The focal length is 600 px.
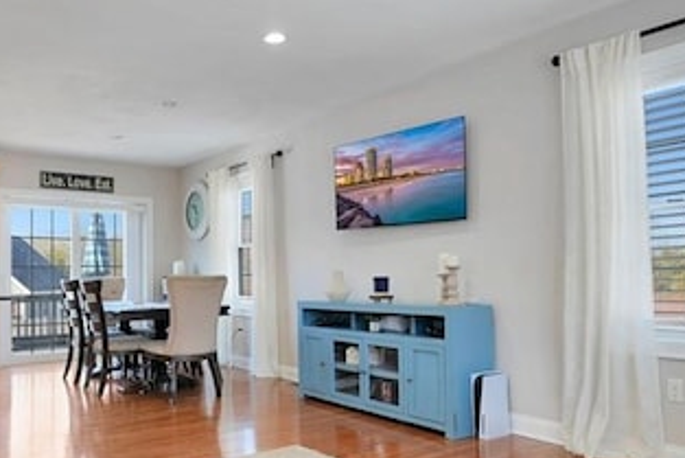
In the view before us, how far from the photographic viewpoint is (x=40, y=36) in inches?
135

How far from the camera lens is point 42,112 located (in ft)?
16.5

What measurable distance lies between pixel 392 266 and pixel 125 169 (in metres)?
4.17

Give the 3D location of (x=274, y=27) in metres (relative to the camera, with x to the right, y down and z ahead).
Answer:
(-0.43, -1.18, 3.62)

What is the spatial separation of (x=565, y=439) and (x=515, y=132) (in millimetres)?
1889

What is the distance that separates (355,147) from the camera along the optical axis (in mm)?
5093

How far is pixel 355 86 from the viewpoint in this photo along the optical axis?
487 cm

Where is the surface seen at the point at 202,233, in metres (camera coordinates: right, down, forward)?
(-1.77, 0.06, 7.27)

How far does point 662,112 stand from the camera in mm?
3614

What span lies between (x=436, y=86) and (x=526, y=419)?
2371 mm

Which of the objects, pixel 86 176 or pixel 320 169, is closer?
pixel 320 169

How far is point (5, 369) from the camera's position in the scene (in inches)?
237

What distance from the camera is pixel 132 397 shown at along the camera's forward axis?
4.73 meters

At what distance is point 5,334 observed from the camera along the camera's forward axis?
20.3ft

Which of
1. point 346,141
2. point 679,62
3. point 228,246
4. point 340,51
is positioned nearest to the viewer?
point 679,62

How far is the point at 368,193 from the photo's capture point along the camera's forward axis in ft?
16.3

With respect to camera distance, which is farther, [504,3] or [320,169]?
[320,169]

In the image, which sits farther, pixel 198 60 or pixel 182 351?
pixel 182 351

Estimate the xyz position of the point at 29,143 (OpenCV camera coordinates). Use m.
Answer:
(-3.42, -0.93, 6.11)

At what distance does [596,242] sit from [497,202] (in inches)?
29.9

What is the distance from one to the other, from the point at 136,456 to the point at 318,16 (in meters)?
2.72

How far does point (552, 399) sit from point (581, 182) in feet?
4.29

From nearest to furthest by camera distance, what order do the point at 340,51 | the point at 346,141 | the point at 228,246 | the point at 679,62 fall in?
the point at 679,62, the point at 340,51, the point at 346,141, the point at 228,246
